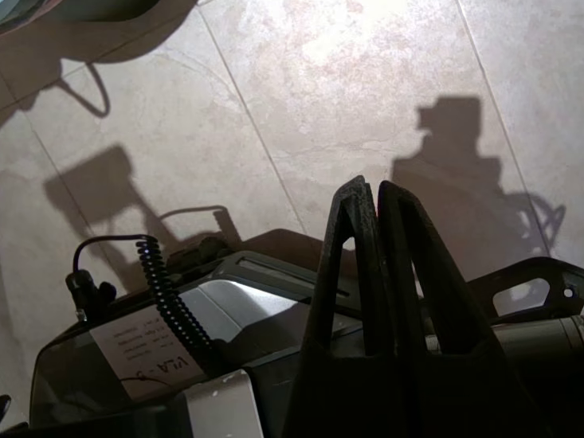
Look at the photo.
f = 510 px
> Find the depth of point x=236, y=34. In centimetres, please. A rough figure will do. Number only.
69
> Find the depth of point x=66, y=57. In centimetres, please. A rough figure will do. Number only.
74
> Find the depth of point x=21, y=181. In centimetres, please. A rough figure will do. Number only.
81
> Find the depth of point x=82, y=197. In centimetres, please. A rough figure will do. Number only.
80
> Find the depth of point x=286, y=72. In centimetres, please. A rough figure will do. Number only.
69
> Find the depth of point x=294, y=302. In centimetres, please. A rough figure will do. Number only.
51
